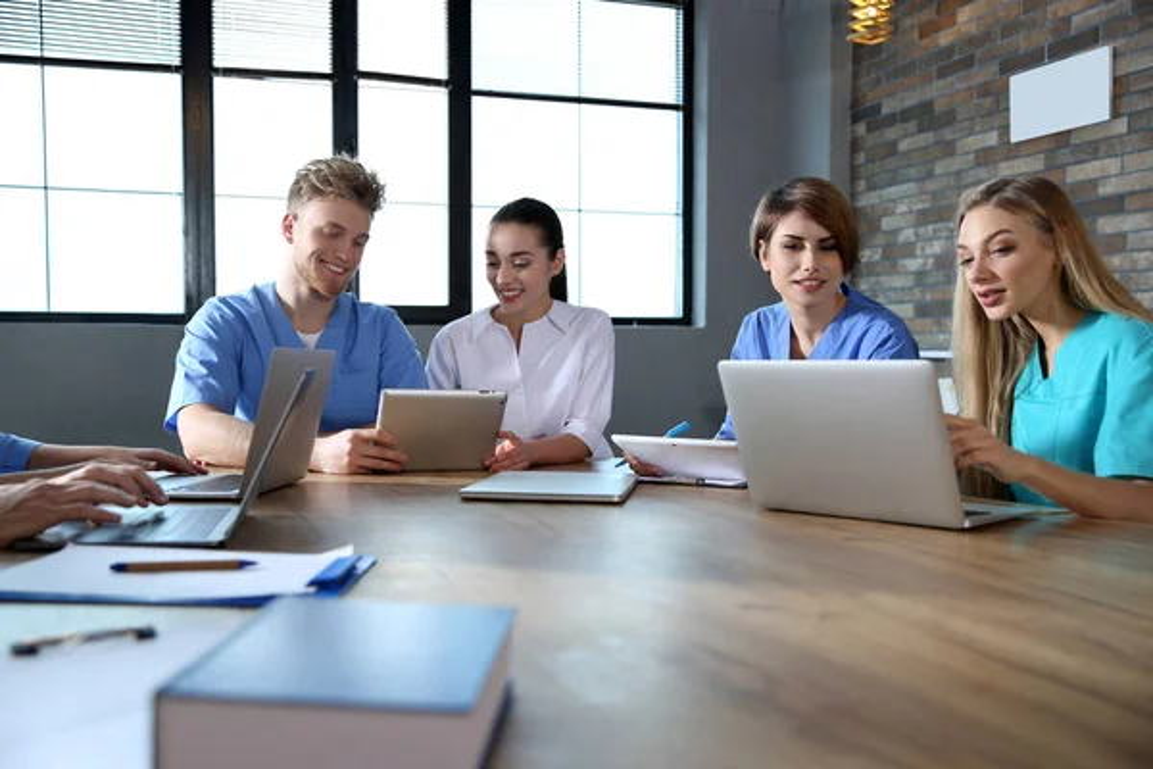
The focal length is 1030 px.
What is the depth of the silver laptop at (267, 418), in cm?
158.4
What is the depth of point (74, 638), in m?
0.726
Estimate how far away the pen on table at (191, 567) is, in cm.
97.7
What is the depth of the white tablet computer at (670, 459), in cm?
178.8
